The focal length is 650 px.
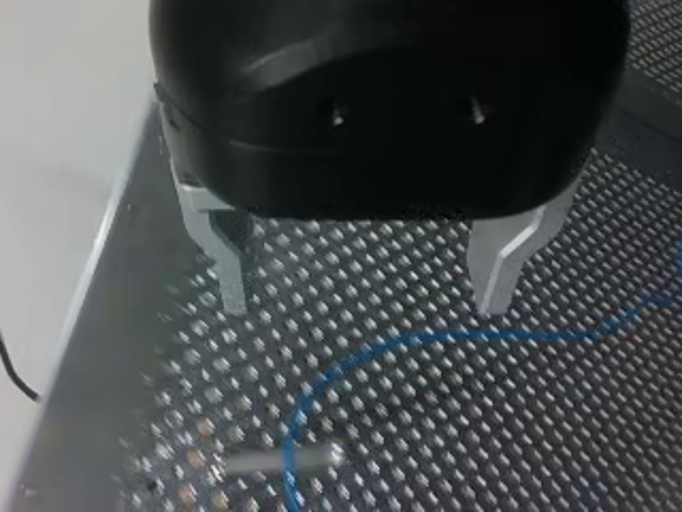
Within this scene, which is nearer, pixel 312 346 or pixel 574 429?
pixel 312 346

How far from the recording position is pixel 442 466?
466 millimetres

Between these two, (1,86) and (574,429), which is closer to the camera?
(1,86)

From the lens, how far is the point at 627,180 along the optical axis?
0.669 metres

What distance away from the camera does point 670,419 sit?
0.588 meters

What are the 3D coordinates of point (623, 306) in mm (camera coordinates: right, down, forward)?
(259, 46, 606)

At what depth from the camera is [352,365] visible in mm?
456

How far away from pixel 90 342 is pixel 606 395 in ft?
1.386

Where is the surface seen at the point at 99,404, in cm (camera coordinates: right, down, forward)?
(-14.1, 8.7, 37.1)

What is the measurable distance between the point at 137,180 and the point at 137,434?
164 mm

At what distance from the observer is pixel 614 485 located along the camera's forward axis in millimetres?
536

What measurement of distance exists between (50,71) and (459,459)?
392 millimetres

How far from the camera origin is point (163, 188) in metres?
0.433

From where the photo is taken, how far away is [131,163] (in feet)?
1.413

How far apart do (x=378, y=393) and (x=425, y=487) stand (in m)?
0.073

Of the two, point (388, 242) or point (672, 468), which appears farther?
point (672, 468)

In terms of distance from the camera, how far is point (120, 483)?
14.31 inches
